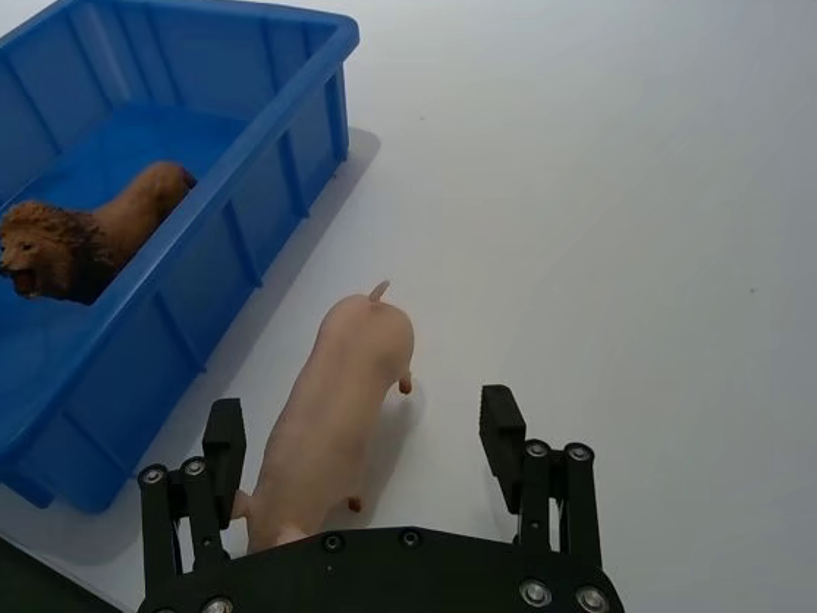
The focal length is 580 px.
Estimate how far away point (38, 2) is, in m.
0.495
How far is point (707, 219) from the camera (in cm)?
26.7
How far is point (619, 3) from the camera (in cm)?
40.1
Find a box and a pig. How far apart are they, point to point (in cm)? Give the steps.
Box: at (320, 28), depth ≈ 28.0 cm
Pig: at (330, 415), depth ≈ 17.5 cm
Gap across the image ≈ 16.0 cm
Depth gap = 28.0 − 17.5 = 10.5 cm
Straight-line distance = √(gap across the image² + depth gap²) = √(16.0² + 10.5²) = 19.1 cm
